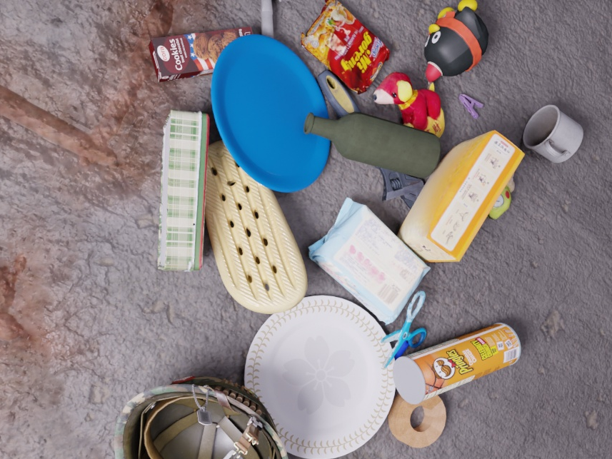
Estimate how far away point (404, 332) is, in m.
1.029
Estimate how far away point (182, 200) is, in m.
0.839
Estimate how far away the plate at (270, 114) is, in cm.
93.3
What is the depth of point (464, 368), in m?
1.017
